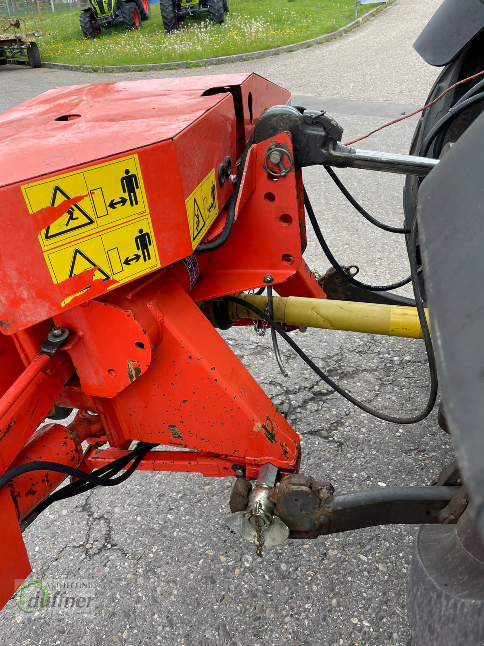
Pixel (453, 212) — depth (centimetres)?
107.5
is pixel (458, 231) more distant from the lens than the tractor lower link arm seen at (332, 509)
Nope
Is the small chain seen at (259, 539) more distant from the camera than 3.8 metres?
Nope
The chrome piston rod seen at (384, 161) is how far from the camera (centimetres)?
157.8
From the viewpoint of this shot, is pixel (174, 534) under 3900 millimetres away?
Yep
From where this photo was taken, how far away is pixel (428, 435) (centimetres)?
226.6
